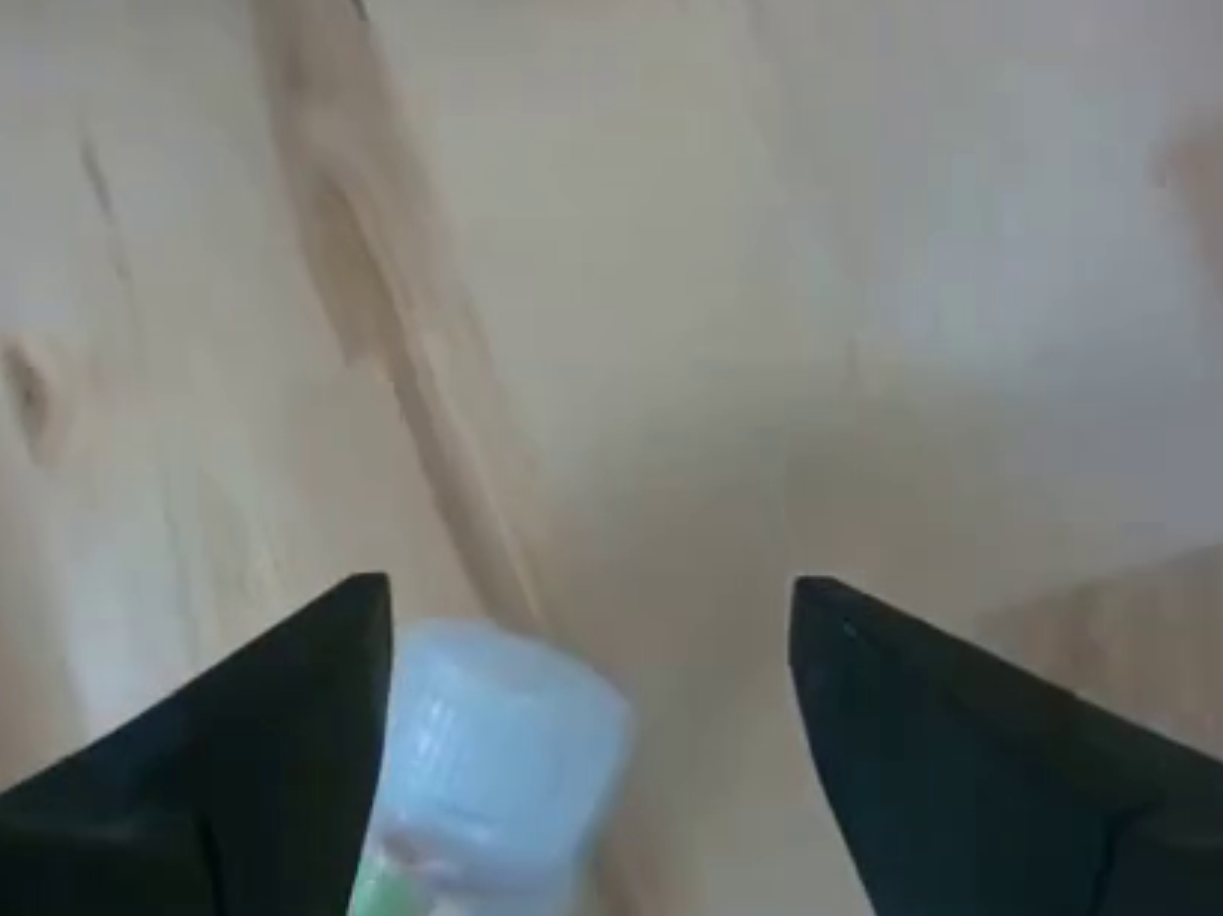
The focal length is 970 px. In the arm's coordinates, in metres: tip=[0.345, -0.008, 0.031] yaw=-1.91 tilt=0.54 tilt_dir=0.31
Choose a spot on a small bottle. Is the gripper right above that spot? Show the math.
Small bottle: pixel (508, 723)
Where the gripper would land: (650, 597)
Gap right in the picture ≈ -0.020 m
Gap up in the picture ≈ -0.018 m
Picture right, in the arm's axes = (cos(yaw), sin(yaw)) = (cos(-1.91), sin(-1.91)) = (-0.333, -0.943)
Picture up, in the arm's axes = (-sin(yaw), cos(yaw)) = (0.943, -0.333)
Move = gap right × picture right + gap up × picture up = -0.020 × (-0.333, -0.943) + (-0.018) × (0.943, -0.333) = (-0.010, 0.025) m
Target = tip + move = (0.345, -0.008) + (-0.010, 0.025) = (0.335, 0.017) m
Length of the move = √((-0.010)² + 0.025²) = 0.027 m
Lined up (within 0.02 m)? 0.027 ≥ 0.02, so no
